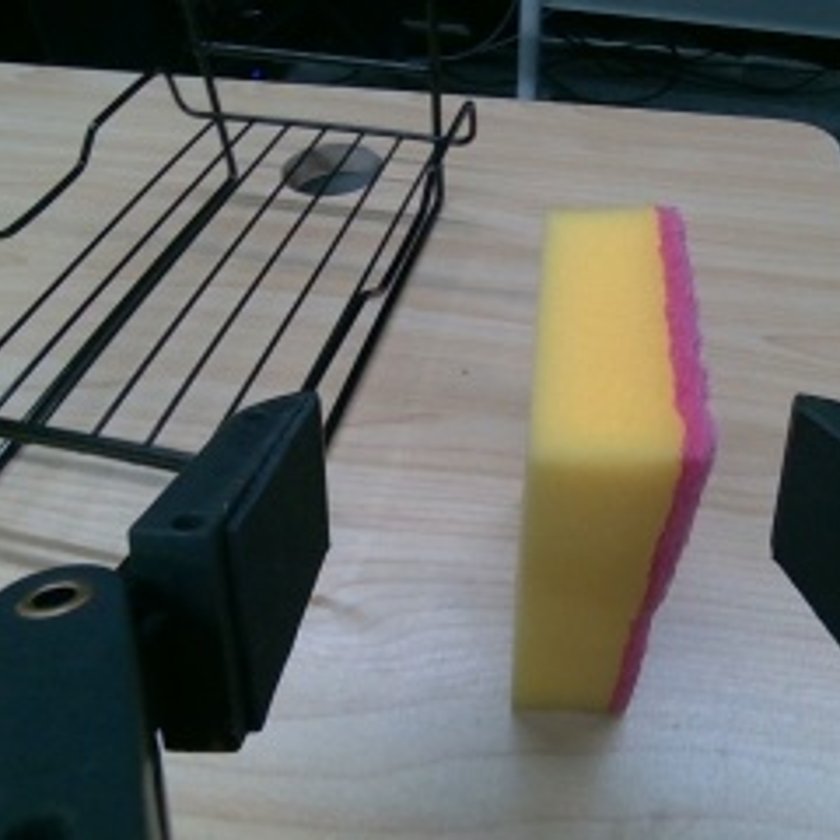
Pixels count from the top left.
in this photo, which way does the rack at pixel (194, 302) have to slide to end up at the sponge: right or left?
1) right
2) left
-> 1
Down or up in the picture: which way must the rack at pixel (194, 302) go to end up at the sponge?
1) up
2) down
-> 2
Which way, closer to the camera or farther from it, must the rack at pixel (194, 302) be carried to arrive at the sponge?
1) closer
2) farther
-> 1
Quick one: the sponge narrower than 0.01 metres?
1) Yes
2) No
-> 2
